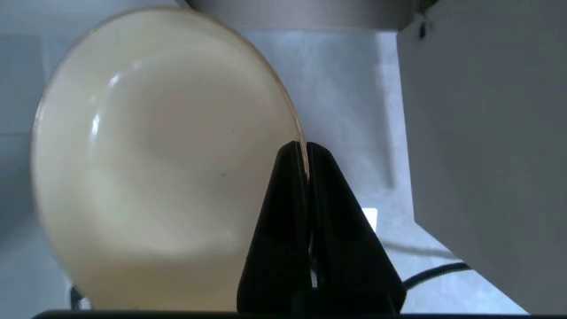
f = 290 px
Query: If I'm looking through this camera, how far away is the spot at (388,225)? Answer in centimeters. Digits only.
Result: 75.1
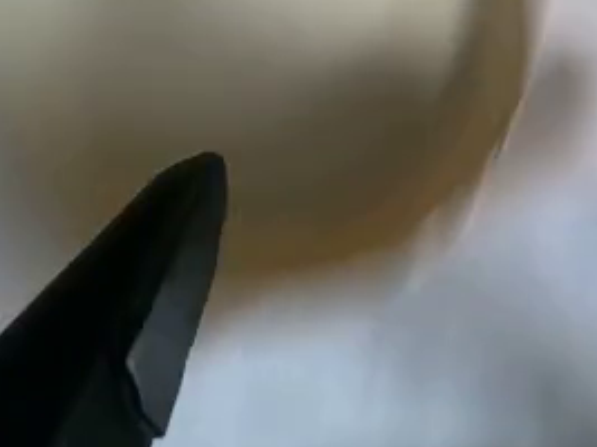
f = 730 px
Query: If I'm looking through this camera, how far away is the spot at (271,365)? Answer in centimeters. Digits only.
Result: 70.3
